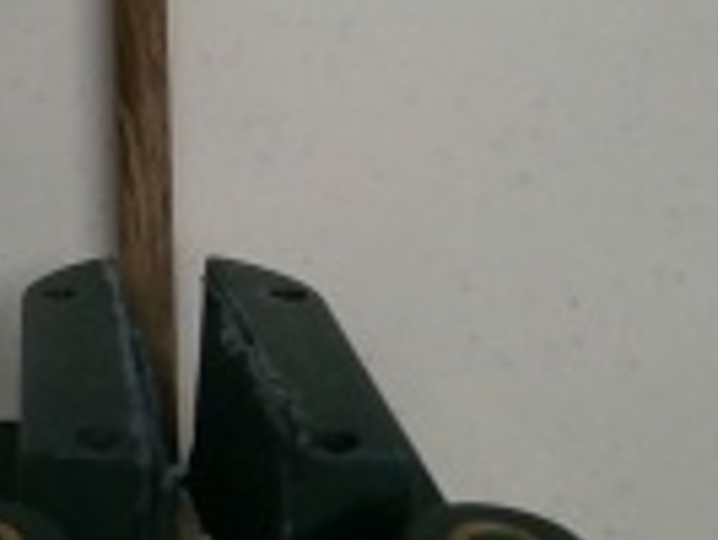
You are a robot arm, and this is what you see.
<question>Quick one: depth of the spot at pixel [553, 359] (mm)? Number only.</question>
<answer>138</answer>
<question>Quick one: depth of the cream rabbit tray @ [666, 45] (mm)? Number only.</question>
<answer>161</answer>
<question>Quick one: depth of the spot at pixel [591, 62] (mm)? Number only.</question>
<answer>155</answer>
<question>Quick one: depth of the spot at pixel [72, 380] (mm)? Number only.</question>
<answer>82</answer>
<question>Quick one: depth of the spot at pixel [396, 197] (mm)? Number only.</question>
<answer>138</answer>
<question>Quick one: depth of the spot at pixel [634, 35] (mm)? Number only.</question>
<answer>159</answer>
